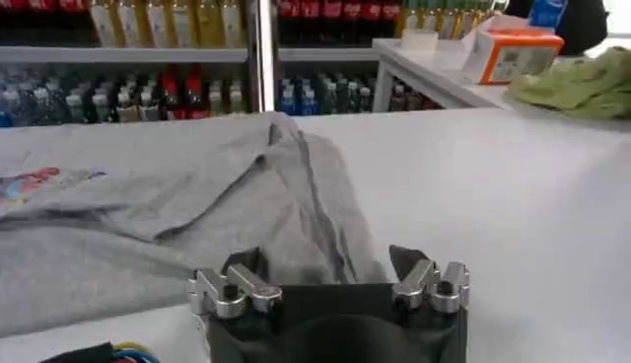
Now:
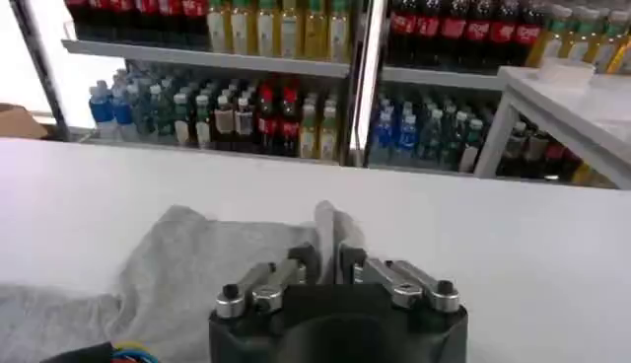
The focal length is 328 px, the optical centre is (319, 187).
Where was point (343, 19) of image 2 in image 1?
[234, 6]
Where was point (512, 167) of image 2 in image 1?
hidden
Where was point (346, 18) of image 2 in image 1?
[236, 5]
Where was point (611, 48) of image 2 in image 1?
[452, 20]
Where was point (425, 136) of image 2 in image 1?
[325, 107]
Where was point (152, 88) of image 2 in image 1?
[36, 92]
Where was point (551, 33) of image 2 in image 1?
[408, 9]
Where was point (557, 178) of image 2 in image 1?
hidden
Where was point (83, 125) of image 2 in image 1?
out of view
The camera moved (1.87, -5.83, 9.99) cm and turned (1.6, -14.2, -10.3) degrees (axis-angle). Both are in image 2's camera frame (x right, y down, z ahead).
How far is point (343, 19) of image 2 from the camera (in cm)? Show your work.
Same point in image 1: (234, 6)
Lens distortion: small
Without the rotation = (234, 6) rotated by (-1.6, 14.2, 10.3) degrees = (349, 17)
Parallax in x = 349 - 343 = 6 px, too small to triangulate
Depth by eye ~ 89.4 cm
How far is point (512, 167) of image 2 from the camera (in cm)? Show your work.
Same point in image 1: hidden, so can't triangulate
Depth by eye ~ 108.8 cm
